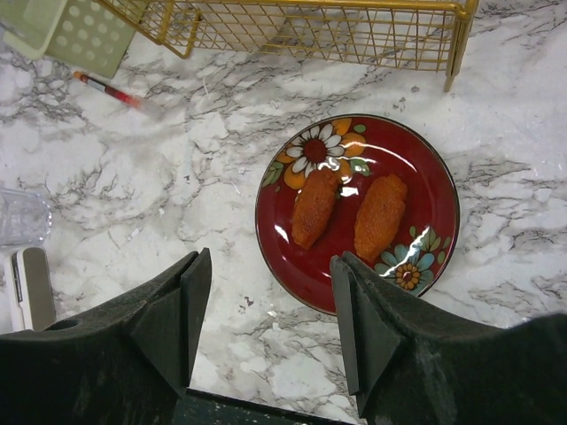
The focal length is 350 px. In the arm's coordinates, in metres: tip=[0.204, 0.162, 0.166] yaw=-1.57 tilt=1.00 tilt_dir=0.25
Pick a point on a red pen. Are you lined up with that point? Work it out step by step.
Red pen: at (136, 102)
Where the gripper would land if it went straight down: (348, 252)
Error right in the picture ≈ -0.226 m
Error up in the picture ≈ 0.165 m
Picture right, in the arm's axes = (cos(yaw), sin(yaw)) = (cos(-1.57), sin(-1.57)) = (0.001, -1.000)
Picture up, in the arm's axes = (-sin(yaw), cos(yaw)) = (1.000, 0.001)
Move = error right × picture right + error up × picture up = -0.226 × (0.001, -1.000) + 0.165 × (1.000, 0.001) = (0.165, 0.226) m
Goal = tip + move = (0.204, 0.162) + (0.165, 0.226) = (0.369, 0.388) m
Distance to move = √(0.165² + 0.226²) = 0.280 m
Lined up (within 0.02 m)? 0.280 ≥ 0.02, so no
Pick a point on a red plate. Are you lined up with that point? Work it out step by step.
Red plate: at (367, 148)
Where the gripper would land if it went straight down: (348, 252)
Error right in the picture ≈ 0.020 m
Error up in the picture ≈ 0.083 m
Picture right, in the arm's axes = (cos(yaw), sin(yaw)) = (cos(-1.57), sin(-1.57)) = (0.001, -1.000)
Picture up, in the arm's axes = (-sin(yaw), cos(yaw)) = (1.000, 0.001)
Move = error right × picture right + error up × picture up = 0.020 × (0.001, -1.000) + 0.083 × (1.000, 0.001) = (0.083, -0.020) m
Goal = tip + move = (0.204, 0.162) + (0.083, -0.020) = (0.287, 0.142) m
Distance to move = √(0.083² + (-0.020)²) = 0.085 m
Lined up (within 0.02 m)? 0.085 ≥ 0.02, so no
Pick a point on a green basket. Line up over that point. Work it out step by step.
Green basket: at (73, 31)
Where the gripper would land if it went straight down: (348, 252)
Error right in the picture ≈ -0.240 m
Error up in the picture ≈ 0.213 m
Picture right, in the arm's axes = (cos(yaw), sin(yaw)) = (cos(-1.57), sin(-1.57)) = (0.001, -1.000)
Picture up, in the arm's axes = (-sin(yaw), cos(yaw)) = (1.000, 0.001)
Move = error right × picture right + error up × picture up = -0.240 × (0.001, -1.000) + 0.213 × (1.000, 0.001) = (0.213, 0.240) m
Goal = tip + move = (0.204, 0.162) + (0.213, 0.240) = (0.417, 0.402) m
Distance to move = √(0.213² + 0.240²) = 0.321 m
Lined up before the move (within 0.02 m)? 0.321 ≥ 0.02, so no
